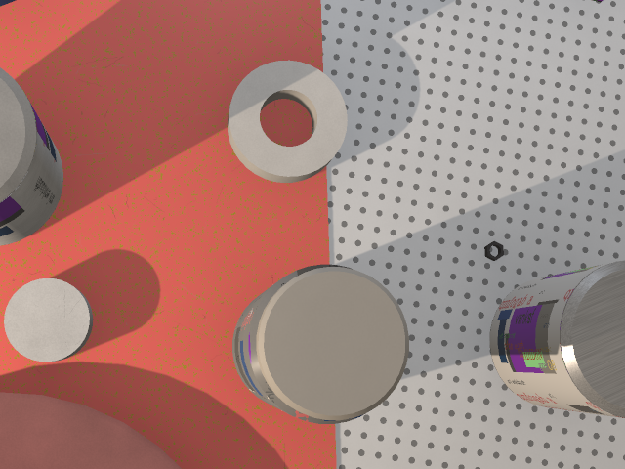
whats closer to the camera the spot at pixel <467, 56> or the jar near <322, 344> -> the jar near <322, 344>
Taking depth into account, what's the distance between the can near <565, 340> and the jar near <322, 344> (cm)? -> 12.5 centimeters
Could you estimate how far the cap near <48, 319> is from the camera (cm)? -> 49.2 centimeters
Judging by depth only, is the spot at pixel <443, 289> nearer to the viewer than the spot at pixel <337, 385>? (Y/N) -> N
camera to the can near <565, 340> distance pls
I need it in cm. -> 44.0 centimeters
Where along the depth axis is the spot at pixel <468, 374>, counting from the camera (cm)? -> 54.2 centimeters
